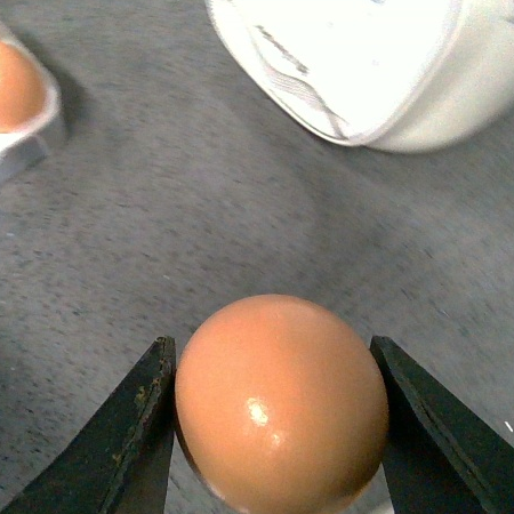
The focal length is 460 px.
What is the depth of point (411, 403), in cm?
7.7
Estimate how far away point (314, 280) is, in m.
0.26
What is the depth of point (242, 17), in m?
0.26
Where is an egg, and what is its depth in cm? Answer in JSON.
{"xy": [281, 403], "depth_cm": 7.4}
